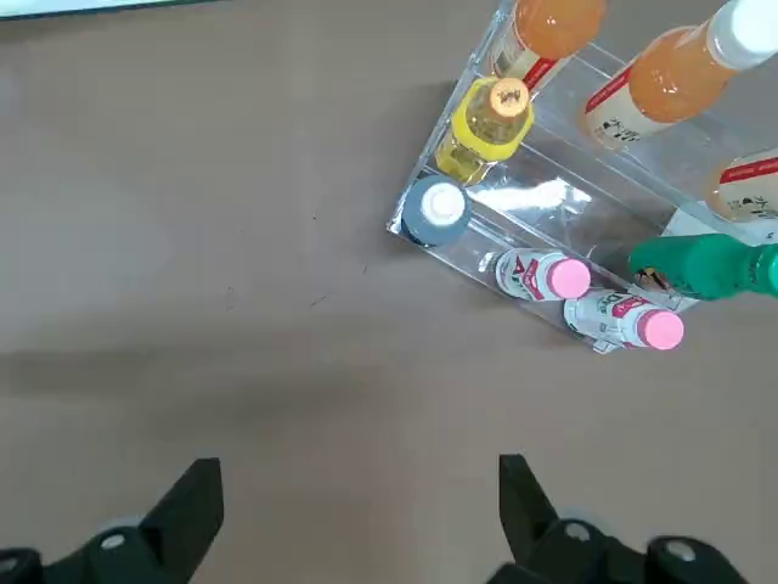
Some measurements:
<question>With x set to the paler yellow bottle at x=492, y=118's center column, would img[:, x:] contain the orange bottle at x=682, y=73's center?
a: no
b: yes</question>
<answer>b</answer>
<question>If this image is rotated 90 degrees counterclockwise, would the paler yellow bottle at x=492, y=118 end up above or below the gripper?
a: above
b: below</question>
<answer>a</answer>
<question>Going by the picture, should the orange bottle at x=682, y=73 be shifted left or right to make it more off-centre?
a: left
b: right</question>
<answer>b</answer>
